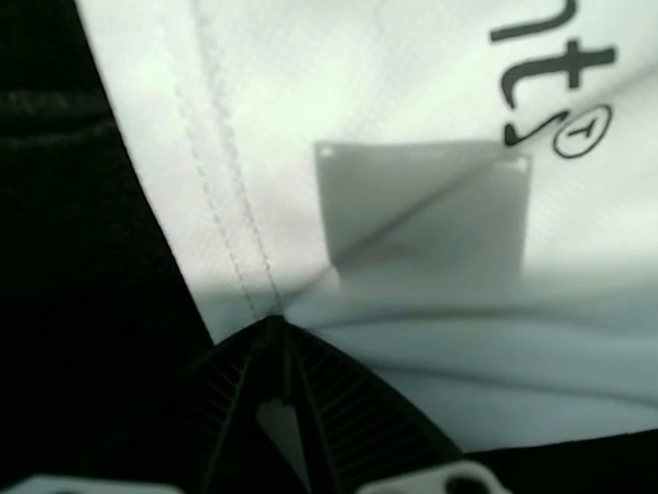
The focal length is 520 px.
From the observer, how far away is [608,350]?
0.475ft

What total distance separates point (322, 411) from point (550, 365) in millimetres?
80

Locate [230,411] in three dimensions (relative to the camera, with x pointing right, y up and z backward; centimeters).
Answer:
(-1.8, -3.0, -9.6)

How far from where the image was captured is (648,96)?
117mm

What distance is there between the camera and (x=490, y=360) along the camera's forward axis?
144 millimetres

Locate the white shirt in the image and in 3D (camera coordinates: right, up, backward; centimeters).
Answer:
(426,94), at (2.1, 3.3, -11.4)

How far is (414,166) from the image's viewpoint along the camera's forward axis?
12.0 centimetres

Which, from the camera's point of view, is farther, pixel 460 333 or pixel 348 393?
pixel 460 333

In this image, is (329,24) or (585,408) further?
(585,408)

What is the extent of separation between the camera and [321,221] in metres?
0.125

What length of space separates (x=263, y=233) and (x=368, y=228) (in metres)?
0.026

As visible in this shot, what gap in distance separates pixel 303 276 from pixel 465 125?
0.173ft

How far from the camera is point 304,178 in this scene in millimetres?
120

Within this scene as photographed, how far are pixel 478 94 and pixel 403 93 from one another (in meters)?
0.016

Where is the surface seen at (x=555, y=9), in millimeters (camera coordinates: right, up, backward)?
(47, 49, -108)

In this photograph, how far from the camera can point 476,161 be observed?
12.0 centimetres

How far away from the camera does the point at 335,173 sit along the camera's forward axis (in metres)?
0.120
